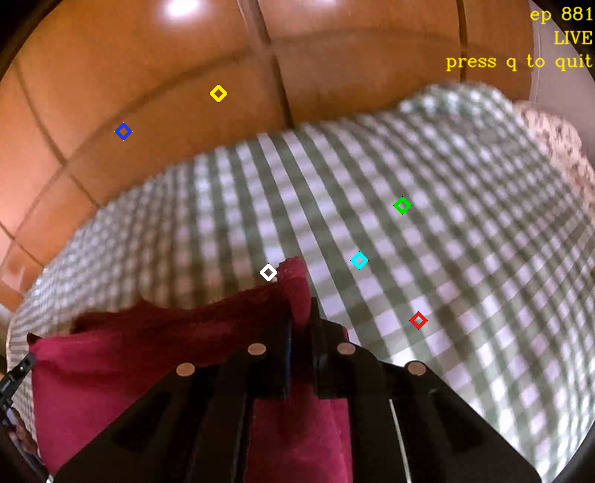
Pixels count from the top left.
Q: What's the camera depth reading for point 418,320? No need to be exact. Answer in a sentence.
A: From where the picture was taken, point 418,320 is about 0.14 metres away.
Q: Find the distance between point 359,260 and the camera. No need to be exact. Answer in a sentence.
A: The distance between the lens and point 359,260 is 0.18 metres.
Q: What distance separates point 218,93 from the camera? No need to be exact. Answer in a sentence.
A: Point 218,93 sits 0.28 metres from the camera.
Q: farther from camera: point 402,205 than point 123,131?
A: No
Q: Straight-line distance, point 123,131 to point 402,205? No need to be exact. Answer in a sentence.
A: The real-world distance between point 123,131 and point 402,205 is approximately 0.42 metres.
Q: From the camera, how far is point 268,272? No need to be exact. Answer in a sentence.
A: From where the picture was taken, point 268,272 is about 0.19 metres away.
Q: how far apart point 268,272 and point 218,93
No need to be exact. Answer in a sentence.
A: The estimated distance from point 218,93 to point 268,272 is 0.29 metres.
